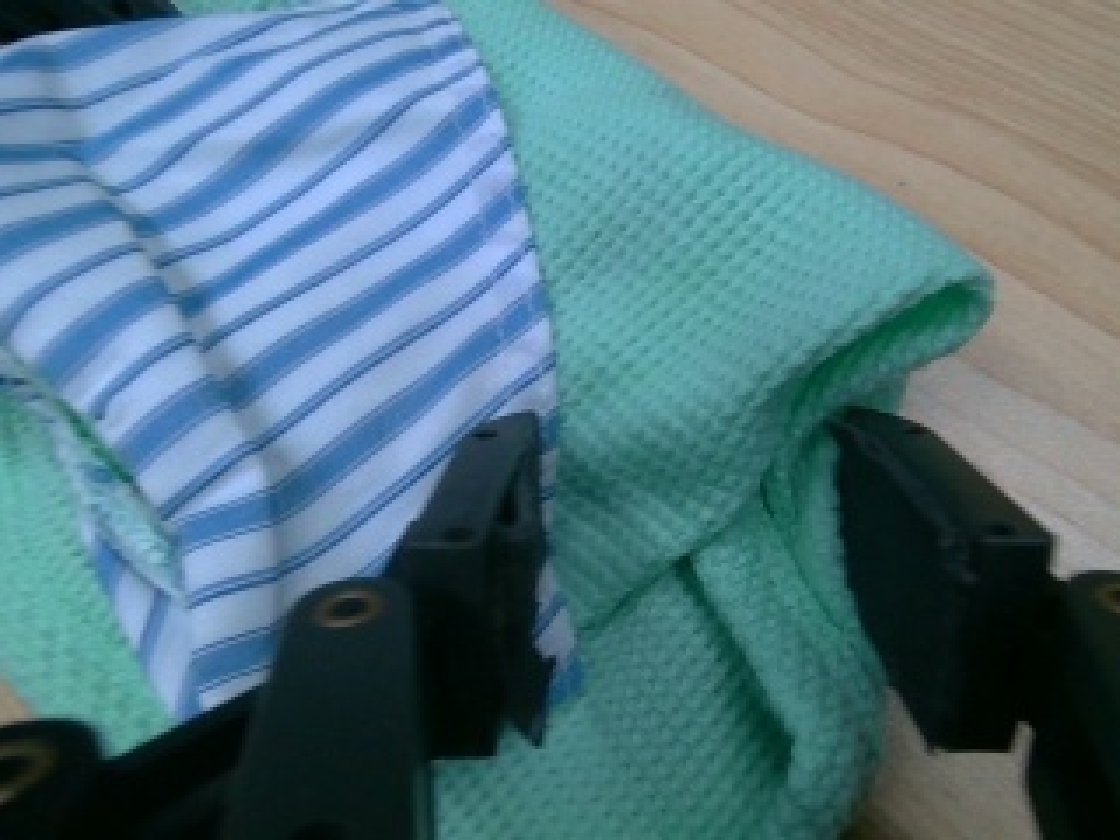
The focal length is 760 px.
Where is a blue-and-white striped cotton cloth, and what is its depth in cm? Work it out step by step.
Position in the image: (211, 239)
Edge pixels: (20, 398), (535, 279)
Size in the image = sqrt((535 - 20)^2 + (398 - 279)^2) = 529 px
Physical size: about 7.4 cm
Depth = focal length * physical size / size in the image = 760 * 7.4 / 529 = 10.6 cm
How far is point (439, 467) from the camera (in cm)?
9.8
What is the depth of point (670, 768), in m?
0.094
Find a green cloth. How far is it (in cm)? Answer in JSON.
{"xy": [757, 292], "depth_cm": 9.8}
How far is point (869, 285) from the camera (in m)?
0.094
